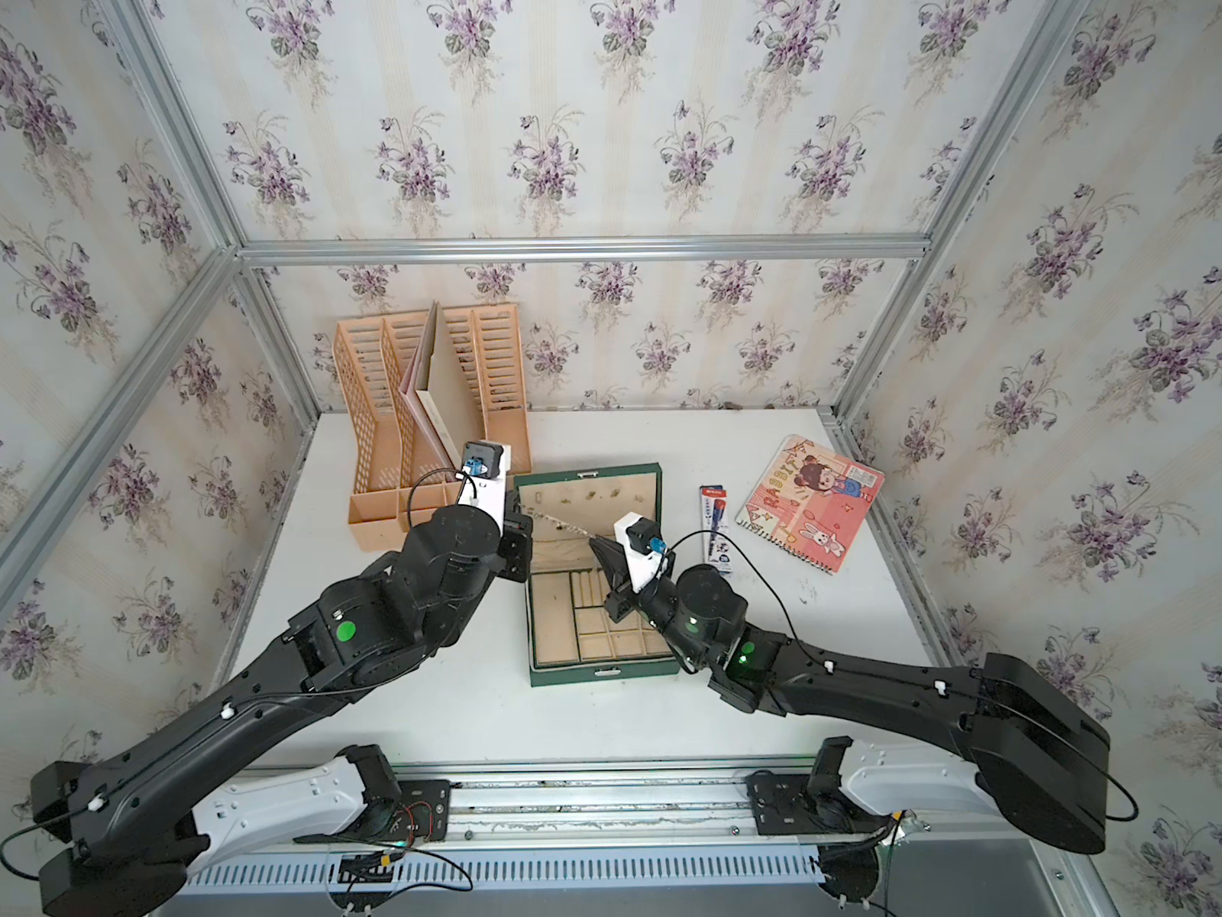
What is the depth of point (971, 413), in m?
0.932
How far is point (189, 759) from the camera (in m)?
0.391
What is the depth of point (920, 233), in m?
0.968
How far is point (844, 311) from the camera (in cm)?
109.8
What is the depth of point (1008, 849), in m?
0.750
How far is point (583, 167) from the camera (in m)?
0.904
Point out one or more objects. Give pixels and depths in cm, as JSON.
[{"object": "beaded silver jewelry chain", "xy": [564, 507], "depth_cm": 88.5}, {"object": "aluminium front rail", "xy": [638, 801], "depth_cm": 76.4}]
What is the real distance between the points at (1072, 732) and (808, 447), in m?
0.771
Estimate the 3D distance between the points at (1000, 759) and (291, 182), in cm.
112.0
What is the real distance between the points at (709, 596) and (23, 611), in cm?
73.2
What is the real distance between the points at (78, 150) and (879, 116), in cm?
108.1
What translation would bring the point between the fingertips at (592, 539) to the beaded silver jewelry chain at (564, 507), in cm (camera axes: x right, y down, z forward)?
-3.6, -3.4, 13.2
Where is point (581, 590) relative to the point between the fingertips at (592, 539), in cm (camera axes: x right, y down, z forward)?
-0.9, 10.2, 14.8
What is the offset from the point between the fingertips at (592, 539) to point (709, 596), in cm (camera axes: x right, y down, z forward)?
11.2, 3.5, -17.2
